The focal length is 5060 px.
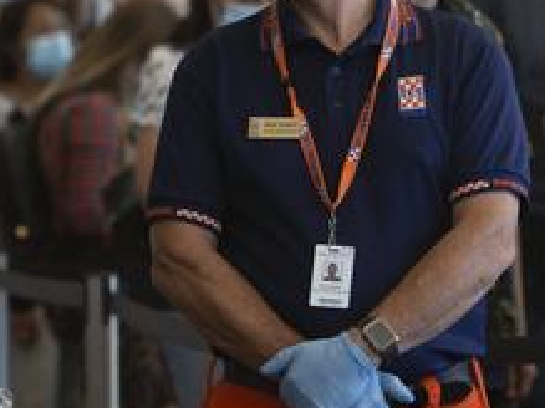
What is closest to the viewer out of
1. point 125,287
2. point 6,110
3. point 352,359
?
point 352,359

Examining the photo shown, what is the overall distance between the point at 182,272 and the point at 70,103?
6380 mm

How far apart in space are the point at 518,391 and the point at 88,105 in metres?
3.53

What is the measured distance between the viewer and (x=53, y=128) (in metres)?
13.7

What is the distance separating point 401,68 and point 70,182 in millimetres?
6423

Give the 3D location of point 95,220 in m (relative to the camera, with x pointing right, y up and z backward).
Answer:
(-0.48, -0.04, -13.69)

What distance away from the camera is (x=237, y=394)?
7.40 meters

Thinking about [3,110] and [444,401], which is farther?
[3,110]

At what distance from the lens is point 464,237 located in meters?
7.23

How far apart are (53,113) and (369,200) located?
6575mm

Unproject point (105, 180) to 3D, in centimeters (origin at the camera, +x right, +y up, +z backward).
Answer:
(-45, 6, -1362)

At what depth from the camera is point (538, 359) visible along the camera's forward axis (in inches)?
370

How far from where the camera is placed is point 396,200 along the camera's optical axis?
728cm

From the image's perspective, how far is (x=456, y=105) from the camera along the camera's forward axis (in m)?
7.37

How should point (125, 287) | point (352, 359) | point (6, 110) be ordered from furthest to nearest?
point (6, 110) > point (125, 287) > point (352, 359)

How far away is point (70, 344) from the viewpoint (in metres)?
14.3

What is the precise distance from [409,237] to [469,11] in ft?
9.64

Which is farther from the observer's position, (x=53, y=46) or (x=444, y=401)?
(x=53, y=46)

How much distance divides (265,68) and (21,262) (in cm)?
662

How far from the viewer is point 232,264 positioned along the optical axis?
7.39 metres

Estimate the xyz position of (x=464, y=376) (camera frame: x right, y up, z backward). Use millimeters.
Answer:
(282, -254, -7449)

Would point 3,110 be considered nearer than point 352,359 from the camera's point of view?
No

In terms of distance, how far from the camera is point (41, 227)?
13.9 m
